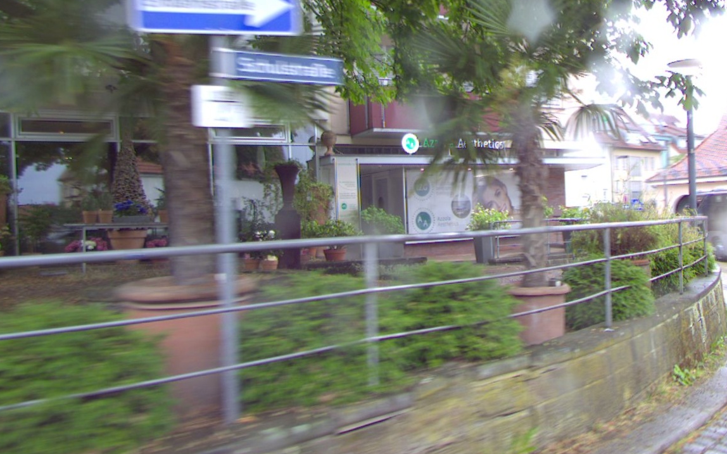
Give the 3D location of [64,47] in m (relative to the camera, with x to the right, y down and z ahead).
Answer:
(-1.57, -0.93, 3.53)

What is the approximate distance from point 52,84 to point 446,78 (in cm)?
286

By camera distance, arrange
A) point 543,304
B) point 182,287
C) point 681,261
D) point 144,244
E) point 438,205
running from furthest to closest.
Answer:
point 438,205 → point 144,244 → point 681,261 → point 543,304 → point 182,287

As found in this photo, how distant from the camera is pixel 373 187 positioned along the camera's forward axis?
1834 centimetres

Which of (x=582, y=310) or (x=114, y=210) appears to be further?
(x=114, y=210)

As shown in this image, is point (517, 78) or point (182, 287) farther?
point (517, 78)

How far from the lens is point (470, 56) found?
512 centimetres

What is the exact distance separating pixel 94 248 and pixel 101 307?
21.2 feet

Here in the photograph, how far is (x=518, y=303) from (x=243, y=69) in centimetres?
280

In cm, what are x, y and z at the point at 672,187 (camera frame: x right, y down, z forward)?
(2028, -246, 3855)

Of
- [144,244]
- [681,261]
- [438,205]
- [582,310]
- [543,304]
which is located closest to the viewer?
[543,304]

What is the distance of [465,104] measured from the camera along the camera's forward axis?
4746 millimetres

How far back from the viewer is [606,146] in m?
67.0

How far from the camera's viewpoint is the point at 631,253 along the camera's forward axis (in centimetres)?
631

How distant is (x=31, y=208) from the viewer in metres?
12.6

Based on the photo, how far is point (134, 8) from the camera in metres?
3.23

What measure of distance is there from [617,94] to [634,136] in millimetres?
72653

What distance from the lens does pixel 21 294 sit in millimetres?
8183

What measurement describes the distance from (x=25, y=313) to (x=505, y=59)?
208 inches

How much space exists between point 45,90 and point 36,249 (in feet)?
35.0

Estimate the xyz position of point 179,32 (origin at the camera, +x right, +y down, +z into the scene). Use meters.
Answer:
(-0.91, -0.94, 3.26)

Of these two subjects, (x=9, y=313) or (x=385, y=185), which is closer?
(x=9, y=313)

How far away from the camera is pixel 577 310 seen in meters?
5.36
